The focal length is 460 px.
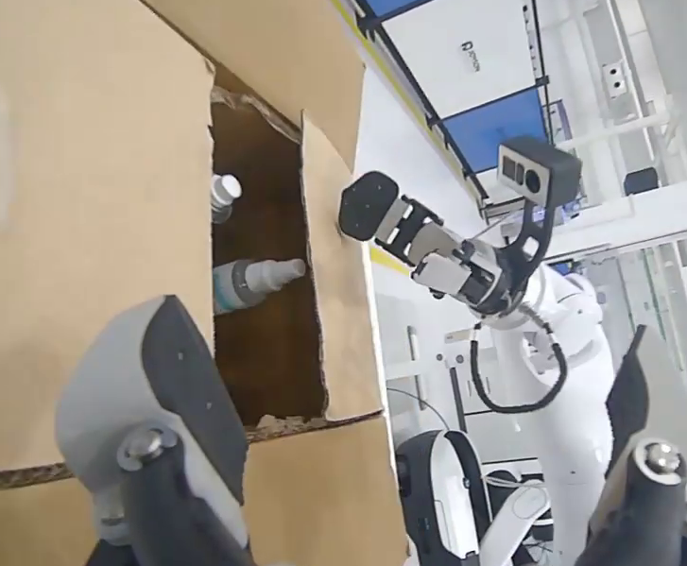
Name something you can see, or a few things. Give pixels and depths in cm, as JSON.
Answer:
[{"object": "spray bottle", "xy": [259, 276], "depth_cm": 36.3}, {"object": "white-capped bottle", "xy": [224, 191], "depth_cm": 34.3}]

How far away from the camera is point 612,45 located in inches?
184.34

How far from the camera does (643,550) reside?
2.36 inches

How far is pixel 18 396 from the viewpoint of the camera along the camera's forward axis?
0.16m

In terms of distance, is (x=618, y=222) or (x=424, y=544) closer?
(x=424, y=544)

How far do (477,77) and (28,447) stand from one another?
12.420 ft

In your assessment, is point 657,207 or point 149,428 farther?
point 657,207

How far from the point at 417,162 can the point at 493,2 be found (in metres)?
1.18

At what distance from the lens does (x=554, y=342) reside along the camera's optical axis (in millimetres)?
412

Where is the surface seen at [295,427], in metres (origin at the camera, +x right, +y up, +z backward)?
(-0.031, -0.093, -0.291)

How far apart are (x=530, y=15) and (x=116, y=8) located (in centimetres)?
336.1

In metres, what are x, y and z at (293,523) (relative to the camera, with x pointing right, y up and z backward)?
(-0.029, -0.139, -0.257)

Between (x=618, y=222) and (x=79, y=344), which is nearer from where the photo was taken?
(x=79, y=344)

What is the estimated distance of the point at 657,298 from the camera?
17.543 ft

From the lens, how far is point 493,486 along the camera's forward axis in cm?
203.8

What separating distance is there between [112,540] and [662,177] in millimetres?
6195

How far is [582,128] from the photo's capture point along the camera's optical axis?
488.7cm

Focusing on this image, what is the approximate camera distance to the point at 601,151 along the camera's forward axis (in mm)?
4985
